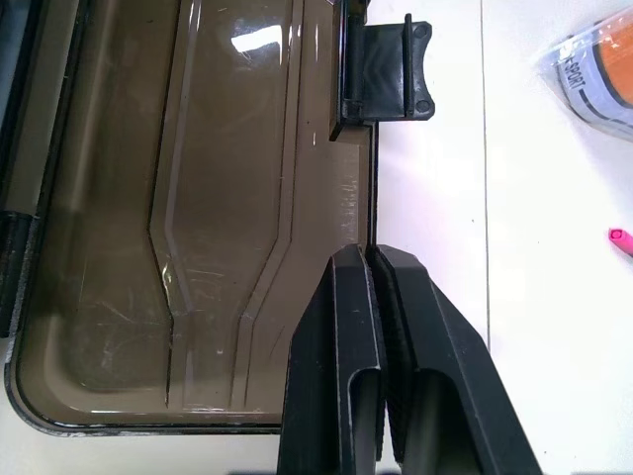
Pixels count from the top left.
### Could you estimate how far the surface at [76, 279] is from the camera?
approx. 11.5 centimetres

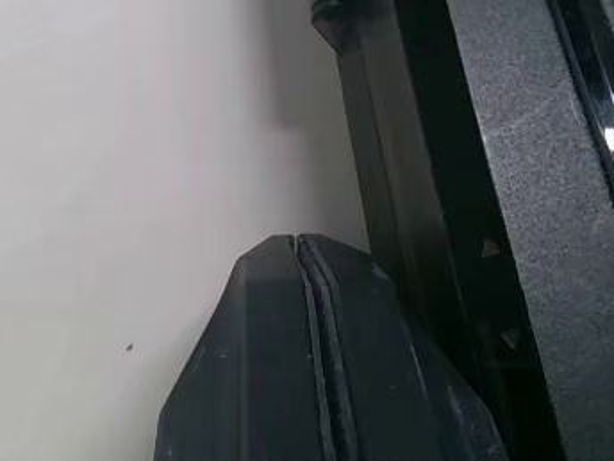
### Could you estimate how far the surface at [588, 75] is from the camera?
approx. 8.3 centimetres

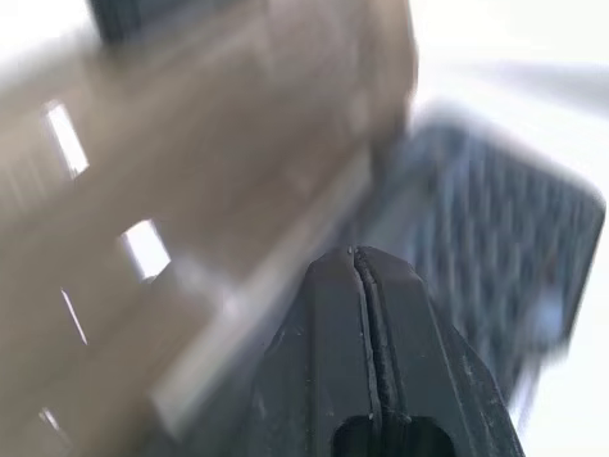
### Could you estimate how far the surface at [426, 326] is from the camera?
approx. 6.9 centimetres

